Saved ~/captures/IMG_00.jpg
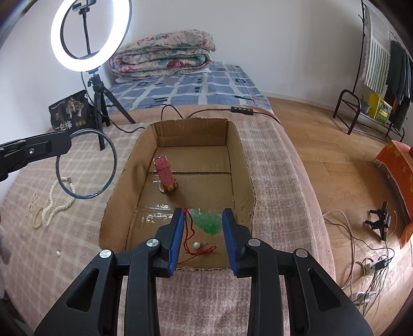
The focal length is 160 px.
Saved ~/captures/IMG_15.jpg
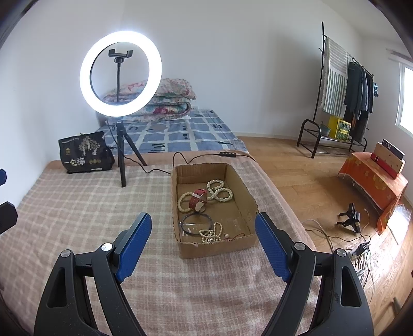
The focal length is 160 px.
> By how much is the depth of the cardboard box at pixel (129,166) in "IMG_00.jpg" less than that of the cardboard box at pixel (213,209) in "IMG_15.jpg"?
0.163 meters
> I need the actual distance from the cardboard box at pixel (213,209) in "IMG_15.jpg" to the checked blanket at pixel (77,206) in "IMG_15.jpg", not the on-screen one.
~0.400 meters
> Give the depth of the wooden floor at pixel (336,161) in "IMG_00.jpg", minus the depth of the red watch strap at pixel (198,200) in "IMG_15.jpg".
0.415 meters
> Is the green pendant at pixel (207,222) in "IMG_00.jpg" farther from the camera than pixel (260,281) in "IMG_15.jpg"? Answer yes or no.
no
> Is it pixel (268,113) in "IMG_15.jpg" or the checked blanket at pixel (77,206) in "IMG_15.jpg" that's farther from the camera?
pixel (268,113) in "IMG_15.jpg"
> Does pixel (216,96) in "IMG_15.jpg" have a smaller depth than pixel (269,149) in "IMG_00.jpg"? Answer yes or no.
no
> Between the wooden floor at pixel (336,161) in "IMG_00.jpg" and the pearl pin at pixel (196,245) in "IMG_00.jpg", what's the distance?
~1.061 meters
